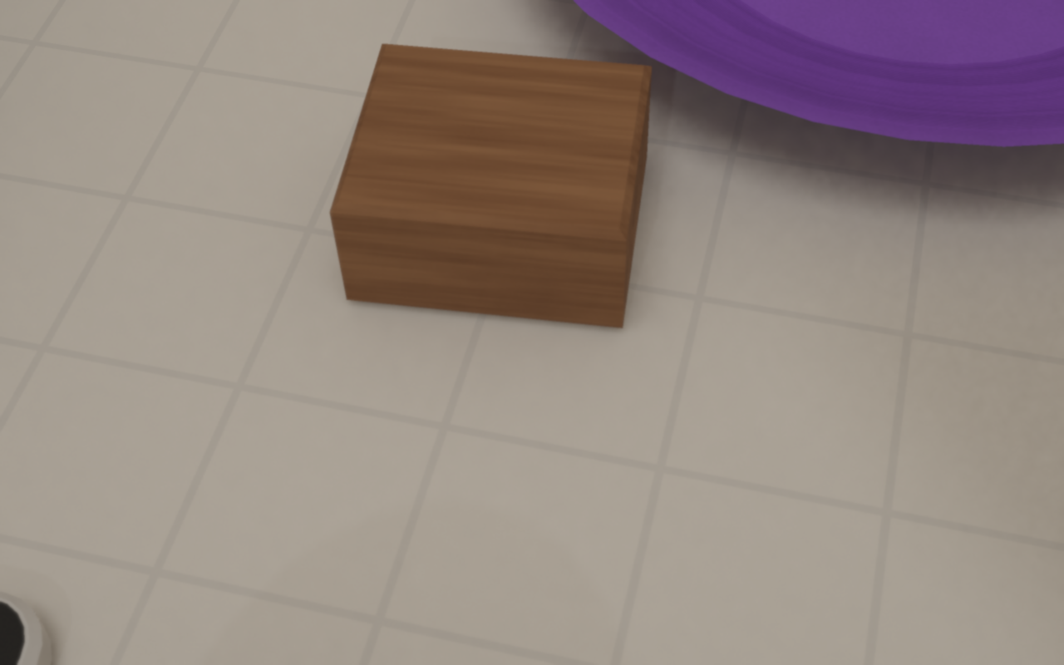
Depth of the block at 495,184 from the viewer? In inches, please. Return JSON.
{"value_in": 9.6}
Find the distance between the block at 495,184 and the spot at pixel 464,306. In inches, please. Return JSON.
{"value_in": 1.0}
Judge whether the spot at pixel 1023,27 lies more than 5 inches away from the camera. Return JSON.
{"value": true}
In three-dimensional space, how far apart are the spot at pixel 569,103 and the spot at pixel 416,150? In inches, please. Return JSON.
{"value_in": 1.1}
